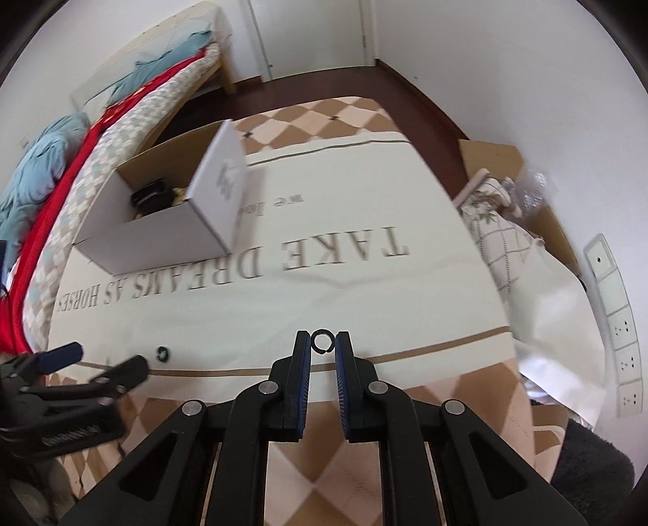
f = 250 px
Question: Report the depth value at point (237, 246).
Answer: I'd say 8.2 inches.

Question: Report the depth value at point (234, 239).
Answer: I'd say 8.4 inches.

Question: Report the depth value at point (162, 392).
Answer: I'd say 6.1 inches.

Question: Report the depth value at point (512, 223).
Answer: I'd say 18.6 inches.

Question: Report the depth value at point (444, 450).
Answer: I'd say 1.9 inches.

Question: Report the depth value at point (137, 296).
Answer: I'd say 7.9 inches.

